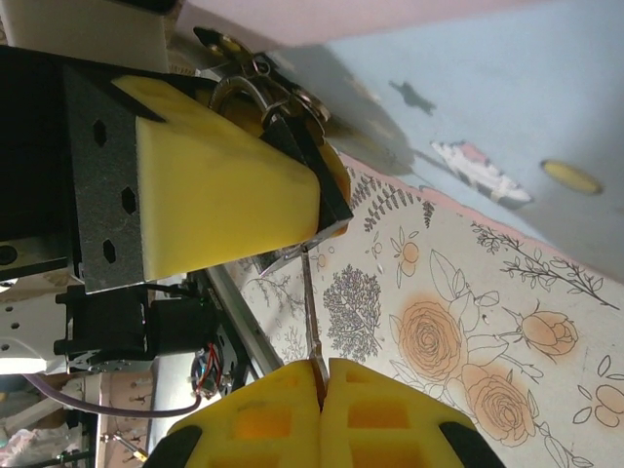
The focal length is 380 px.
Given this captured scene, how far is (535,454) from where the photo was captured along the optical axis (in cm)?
14.2

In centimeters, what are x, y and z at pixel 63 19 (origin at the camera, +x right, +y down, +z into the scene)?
(-7.4, -6.4, 11.2)

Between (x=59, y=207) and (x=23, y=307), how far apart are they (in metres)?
0.307

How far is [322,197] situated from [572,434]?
12.7 centimetres

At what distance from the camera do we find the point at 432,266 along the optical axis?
0.184m

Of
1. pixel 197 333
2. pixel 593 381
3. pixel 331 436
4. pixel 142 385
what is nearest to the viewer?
pixel 331 436

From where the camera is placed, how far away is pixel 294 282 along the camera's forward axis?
0.294 m

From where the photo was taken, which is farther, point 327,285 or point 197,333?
point 197,333

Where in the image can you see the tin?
(468,88)

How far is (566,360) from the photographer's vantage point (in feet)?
0.437

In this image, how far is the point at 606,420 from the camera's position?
0.123 meters

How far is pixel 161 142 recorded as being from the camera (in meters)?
0.074

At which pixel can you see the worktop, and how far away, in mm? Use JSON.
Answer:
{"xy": [458, 292], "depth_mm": 172}

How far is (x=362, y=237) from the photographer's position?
228 mm

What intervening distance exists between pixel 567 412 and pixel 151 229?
14.9 centimetres

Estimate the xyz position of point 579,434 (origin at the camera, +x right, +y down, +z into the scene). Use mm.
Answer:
(91, 69, 130)

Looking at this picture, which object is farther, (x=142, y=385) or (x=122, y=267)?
(x=142, y=385)

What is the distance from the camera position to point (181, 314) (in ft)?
1.357

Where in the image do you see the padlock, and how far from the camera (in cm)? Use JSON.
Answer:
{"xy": [324, 183], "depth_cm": 8.4}

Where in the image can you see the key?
(309,312)

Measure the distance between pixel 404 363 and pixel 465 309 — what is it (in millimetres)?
50
